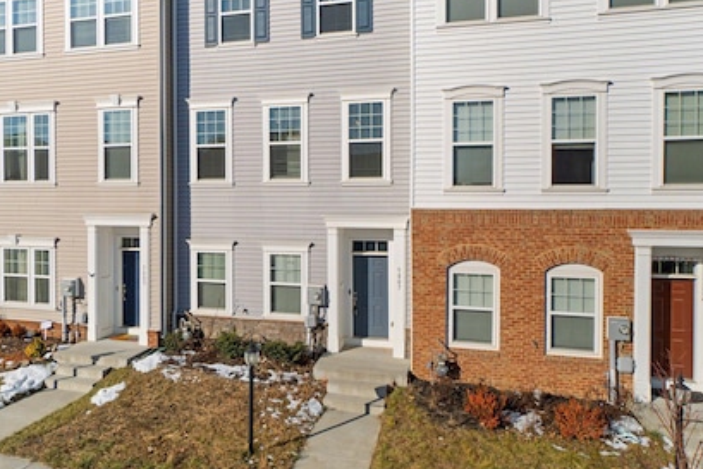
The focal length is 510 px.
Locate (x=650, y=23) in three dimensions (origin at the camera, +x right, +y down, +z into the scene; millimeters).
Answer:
(5480, -3907, 9384)

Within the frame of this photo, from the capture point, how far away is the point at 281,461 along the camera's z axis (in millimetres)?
7922

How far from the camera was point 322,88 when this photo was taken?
11.6m

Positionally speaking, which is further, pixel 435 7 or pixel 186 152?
pixel 186 152

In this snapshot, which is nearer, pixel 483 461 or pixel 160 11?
pixel 483 461

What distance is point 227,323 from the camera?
12410mm

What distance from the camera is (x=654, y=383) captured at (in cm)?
1013

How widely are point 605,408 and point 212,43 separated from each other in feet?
37.3

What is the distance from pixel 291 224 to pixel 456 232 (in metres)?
3.92

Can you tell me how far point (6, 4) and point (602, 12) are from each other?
14392 millimetres

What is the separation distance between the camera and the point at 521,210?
32.8 feet

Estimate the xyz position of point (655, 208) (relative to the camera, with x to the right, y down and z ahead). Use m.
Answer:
(5.55, -0.50, 9.55)

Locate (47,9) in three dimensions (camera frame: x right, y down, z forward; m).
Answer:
(-7.91, -5.85, 12.48)

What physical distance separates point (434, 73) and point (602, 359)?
6.37 metres

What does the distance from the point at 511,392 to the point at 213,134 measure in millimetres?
8732

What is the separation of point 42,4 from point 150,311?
8457mm

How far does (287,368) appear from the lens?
444 inches

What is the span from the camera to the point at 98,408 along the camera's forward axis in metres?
9.62

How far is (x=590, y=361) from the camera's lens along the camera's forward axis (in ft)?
32.5

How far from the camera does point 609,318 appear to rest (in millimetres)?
9671

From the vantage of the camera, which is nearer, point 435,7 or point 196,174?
point 435,7

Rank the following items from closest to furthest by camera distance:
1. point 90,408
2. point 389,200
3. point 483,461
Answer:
point 483,461 < point 90,408 < point 389,200

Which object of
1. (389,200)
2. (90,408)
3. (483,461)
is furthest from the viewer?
(389,200)
